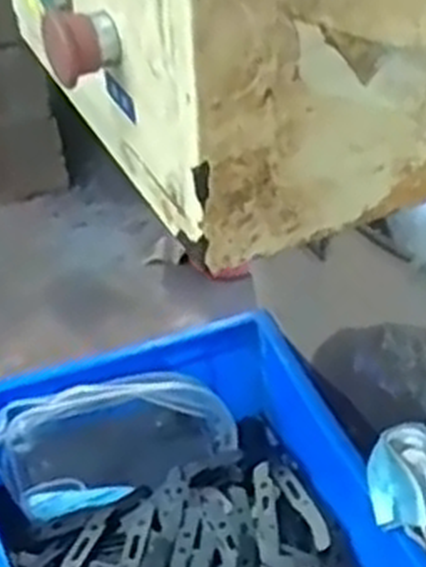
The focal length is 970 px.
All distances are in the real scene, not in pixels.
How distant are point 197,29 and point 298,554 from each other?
46.9 centimetres

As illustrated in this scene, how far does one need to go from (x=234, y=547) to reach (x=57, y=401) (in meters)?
0.197

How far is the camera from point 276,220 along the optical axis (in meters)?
0.522

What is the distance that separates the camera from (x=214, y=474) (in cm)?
84.9

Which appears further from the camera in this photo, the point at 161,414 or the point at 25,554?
the point at 161,414

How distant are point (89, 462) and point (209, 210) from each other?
0.450 meters

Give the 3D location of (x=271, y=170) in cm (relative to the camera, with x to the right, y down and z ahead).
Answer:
(3.0, -5.6, 50.1)

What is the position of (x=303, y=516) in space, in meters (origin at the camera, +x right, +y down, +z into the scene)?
(0.076, 0.199, 0.812)

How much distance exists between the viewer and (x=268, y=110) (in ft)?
1.573

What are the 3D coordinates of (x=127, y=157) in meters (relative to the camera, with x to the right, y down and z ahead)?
(-0.049, -0.073, 0.597)

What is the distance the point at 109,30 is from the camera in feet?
1.745

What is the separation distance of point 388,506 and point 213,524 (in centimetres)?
16.3

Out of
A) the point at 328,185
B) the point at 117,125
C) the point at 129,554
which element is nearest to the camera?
the point at 328,185

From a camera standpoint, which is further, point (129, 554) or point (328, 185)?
point (129, 554)

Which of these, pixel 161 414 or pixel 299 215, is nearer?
pixel 299 215

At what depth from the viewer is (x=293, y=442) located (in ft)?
2.892

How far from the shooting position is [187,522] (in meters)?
0.797

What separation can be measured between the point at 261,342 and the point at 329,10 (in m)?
0.447

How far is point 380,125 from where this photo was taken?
0.513 m

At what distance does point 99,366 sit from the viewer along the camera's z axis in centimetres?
84.1

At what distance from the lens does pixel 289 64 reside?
468 millimetres

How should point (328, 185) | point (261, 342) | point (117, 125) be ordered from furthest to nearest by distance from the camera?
1. point (261, 342)
2. point (117, 125)
3. point (328, 185)

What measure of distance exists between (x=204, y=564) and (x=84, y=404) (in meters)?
0.179
